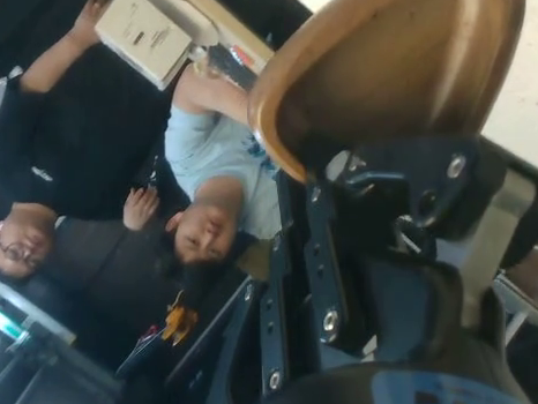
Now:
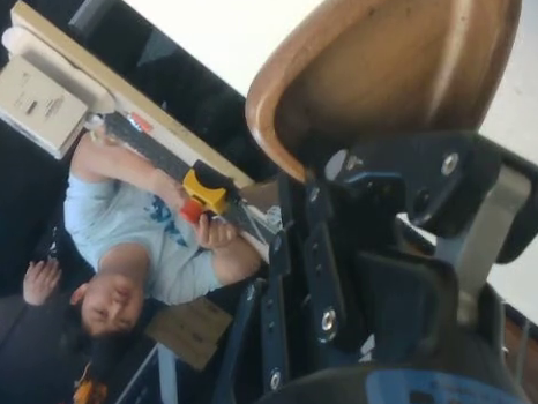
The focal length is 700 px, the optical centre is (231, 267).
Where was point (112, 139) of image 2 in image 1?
[214, 71]
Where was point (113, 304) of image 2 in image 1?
[205, 234]
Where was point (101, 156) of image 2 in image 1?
[202, 88]
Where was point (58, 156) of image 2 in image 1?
[161, 87]
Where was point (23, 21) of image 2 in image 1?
out of view
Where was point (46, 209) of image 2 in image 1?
[148, 138]
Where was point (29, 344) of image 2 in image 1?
[127, 267]
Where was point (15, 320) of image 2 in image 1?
[116, 243]
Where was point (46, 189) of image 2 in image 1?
[149, 119]
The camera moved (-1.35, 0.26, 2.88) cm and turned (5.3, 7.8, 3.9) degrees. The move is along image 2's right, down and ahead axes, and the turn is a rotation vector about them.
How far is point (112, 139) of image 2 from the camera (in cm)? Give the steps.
In image 1: (214, 71)
Lens distortion: small
With the camera's turn undone = (214, 71) rotated by (-5.3, -7.8, -3.9) degrees = (108, 142)
Disparity in x = 108 - 112 = -4 px, too small to triangulate
Depth ≈ 147.5 cm
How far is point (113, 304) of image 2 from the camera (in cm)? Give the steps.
In image 1: (205, 234)
Lens distortion: small
With the camera's turn undone = (205, 234) rotated by (-5.3, -7.8, -3.9) degrees = (108, 304)
Disparity in x = 108 - 113 = -5 px, too small to triangulate
Depth ≈ 171.8 cm
